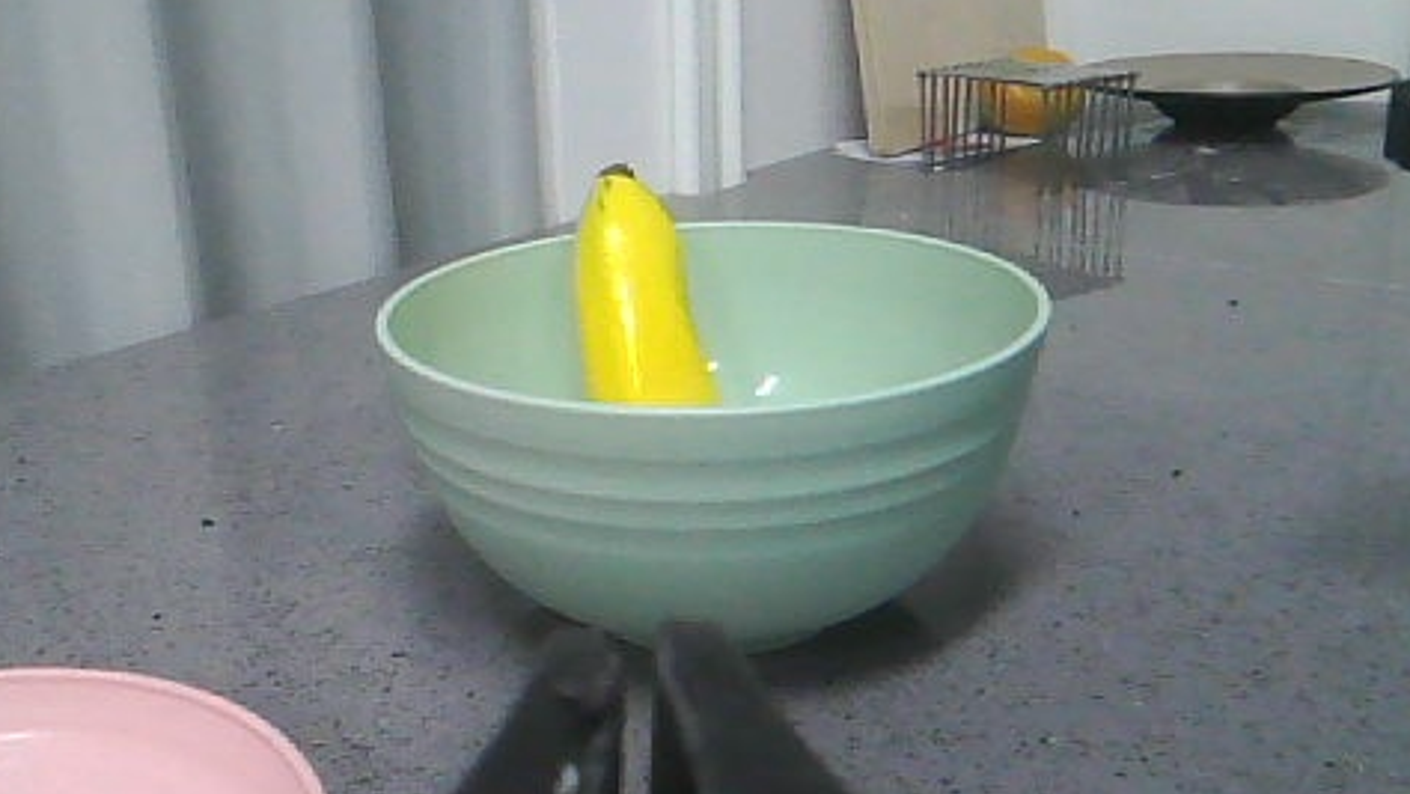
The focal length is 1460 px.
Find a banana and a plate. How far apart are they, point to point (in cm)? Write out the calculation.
Banana: at (644, 355), depth: about 46.9 cm
Plate: at (1218, 93), depth: about 114.0 cm
Difference in the image plane: about 49.8 cm
Depth difference = 114.0 - 46.9 = 67.1 cm
Straight-line distance = sqrt(difference in the image plane^2 + depth difference^2) = sqrt(49.8^2 + 67.1^2) = 83.6 cm
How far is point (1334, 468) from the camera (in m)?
0.55
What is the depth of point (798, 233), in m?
0.52
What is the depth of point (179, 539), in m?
0.52
